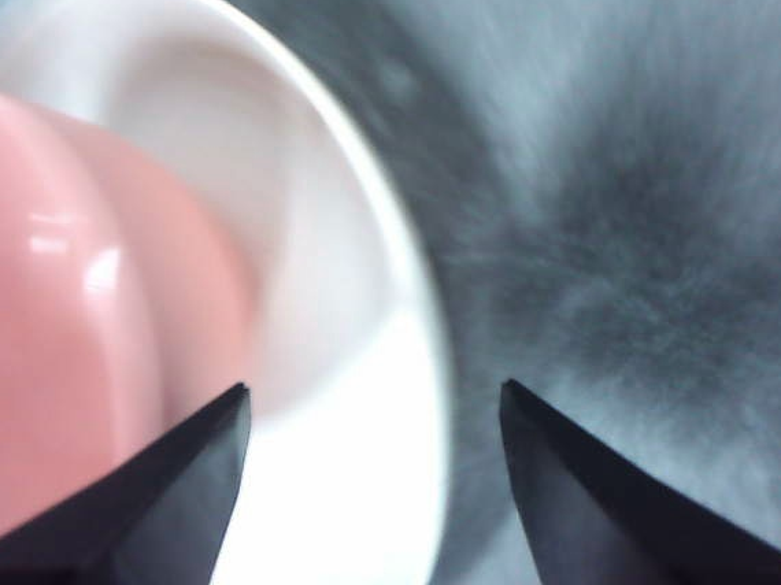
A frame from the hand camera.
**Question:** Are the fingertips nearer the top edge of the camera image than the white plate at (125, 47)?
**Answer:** no

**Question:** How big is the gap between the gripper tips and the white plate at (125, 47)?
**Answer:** about 14.9 cm

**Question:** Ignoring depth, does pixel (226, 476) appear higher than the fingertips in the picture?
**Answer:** no

